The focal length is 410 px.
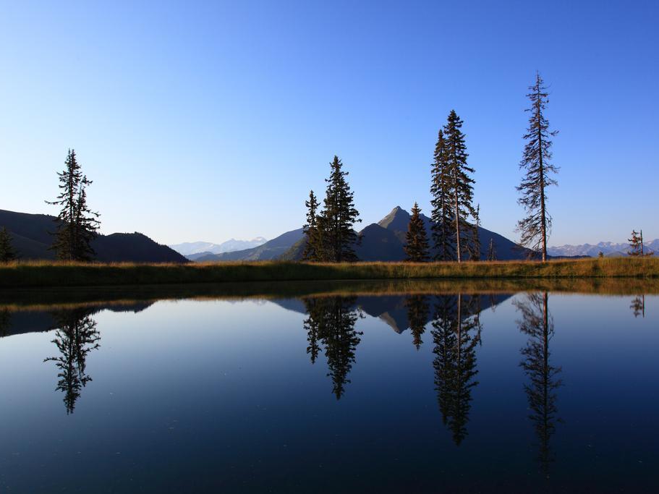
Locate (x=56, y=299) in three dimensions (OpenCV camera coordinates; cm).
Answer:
(-1403, 273, 2102)

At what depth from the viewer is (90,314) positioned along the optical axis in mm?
15824

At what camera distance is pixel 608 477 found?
4.13 meters

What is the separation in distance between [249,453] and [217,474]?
1.70 feet

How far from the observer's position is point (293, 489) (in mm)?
4042

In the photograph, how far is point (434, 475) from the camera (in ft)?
13.8

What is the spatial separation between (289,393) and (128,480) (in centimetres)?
293

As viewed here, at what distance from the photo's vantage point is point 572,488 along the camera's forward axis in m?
3.98

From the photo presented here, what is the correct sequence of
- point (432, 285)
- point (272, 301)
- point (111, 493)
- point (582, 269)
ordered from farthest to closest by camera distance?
point (582, 269) → point (432, 285) → point (272, 301) → point (111, 493)

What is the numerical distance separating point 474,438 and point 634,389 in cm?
374

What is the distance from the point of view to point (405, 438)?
507 cm

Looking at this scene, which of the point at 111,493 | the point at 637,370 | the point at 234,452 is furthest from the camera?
the point at 637,370

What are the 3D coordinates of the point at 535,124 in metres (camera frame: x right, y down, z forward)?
(20.51, -12.21, 40.54)

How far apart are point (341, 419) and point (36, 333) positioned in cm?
1120

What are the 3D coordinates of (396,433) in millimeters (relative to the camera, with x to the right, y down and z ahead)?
(865, 2397, 5232)

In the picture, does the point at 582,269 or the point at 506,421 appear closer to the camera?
the point at 506,421

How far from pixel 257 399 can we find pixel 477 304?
509 inches

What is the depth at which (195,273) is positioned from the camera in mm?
34576

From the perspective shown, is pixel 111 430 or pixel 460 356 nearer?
pixel 111 430

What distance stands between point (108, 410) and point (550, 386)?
7.28 meters

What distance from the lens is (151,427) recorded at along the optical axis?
5686 mm

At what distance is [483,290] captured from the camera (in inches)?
944

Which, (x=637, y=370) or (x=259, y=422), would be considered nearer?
(x=259, y=422)
